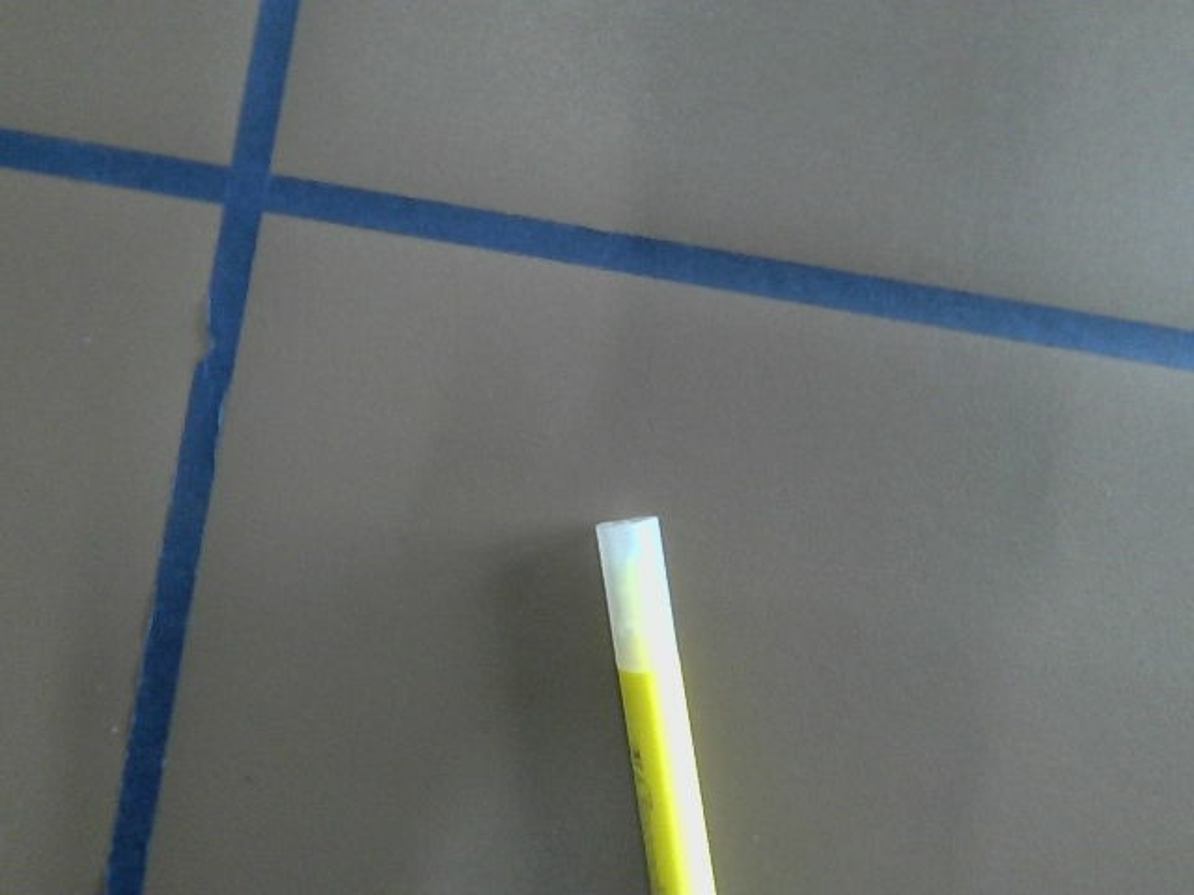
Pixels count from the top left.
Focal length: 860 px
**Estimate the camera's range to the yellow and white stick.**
0.210 m.

